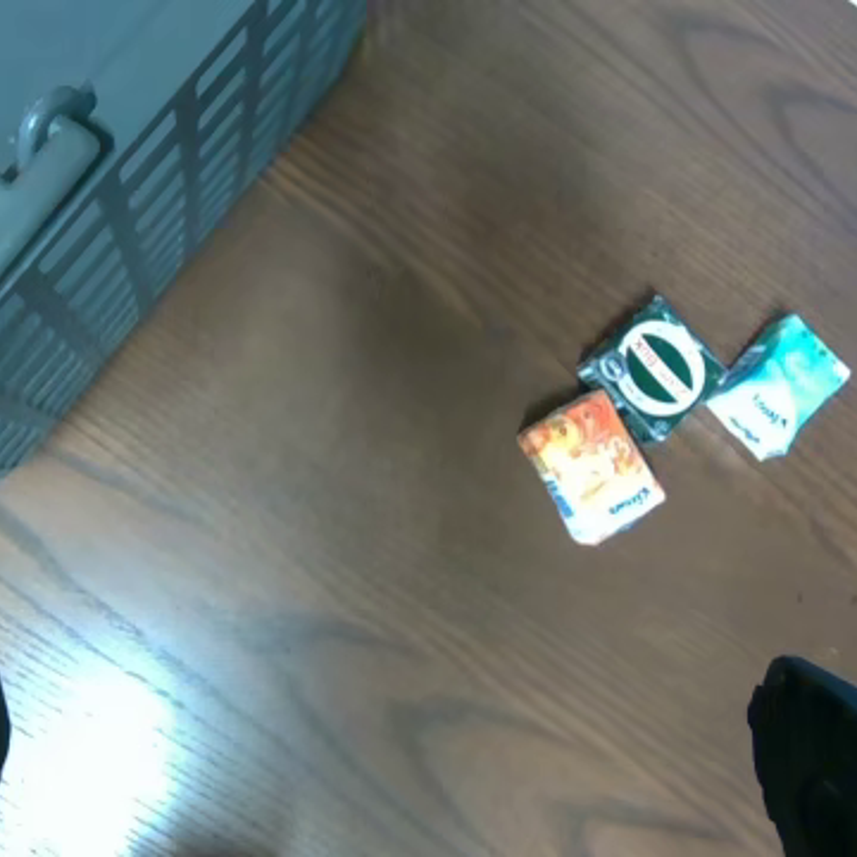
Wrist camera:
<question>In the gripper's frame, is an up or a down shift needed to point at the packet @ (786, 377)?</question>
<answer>down</answer>
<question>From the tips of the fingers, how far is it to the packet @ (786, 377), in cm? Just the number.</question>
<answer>43.6</answer>
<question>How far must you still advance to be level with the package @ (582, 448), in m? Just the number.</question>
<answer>0.310</answer>
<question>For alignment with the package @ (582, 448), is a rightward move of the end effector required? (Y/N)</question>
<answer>Y.</answer>
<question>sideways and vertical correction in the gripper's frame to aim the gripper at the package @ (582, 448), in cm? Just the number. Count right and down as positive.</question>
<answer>[11.6, 12.6]</answer>
